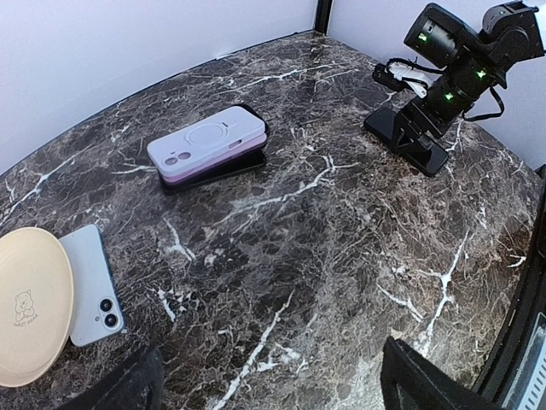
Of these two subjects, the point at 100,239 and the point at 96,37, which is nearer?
the point at 100,239

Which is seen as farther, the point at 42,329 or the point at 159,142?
the point at 159,142

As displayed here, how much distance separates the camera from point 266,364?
258mm

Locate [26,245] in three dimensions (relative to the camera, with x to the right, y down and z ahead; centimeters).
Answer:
(-30.8, 5.1, 28.8)

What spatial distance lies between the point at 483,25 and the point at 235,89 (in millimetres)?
423

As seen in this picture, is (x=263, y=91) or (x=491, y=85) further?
(x=263, y=91)

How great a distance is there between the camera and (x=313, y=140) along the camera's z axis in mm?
439

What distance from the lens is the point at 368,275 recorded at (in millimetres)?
317

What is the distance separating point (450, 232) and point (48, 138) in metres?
0.705

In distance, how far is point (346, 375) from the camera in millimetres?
252

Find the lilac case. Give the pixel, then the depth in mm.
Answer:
(209, 137), 363 mm

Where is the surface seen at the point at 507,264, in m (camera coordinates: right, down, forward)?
(0.357, 0.086, 0.326)

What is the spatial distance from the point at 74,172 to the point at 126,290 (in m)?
0.224

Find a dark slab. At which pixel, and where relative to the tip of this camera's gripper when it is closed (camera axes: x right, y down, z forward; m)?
(217,173), offset (-0.065, -0.096, 0.286)

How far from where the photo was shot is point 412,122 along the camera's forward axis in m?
0.365

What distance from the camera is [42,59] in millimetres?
347

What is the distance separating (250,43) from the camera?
0.658m

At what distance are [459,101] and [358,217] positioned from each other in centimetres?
20.8

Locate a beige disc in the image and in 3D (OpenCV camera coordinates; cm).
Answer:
(30, 312), at (-27.9, 12.5, 25.3)

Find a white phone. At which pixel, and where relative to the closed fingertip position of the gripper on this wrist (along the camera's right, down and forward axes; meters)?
(90, 286), offset (-0.201, 0.036, 0.189)

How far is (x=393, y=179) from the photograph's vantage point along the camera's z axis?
1.322 ft
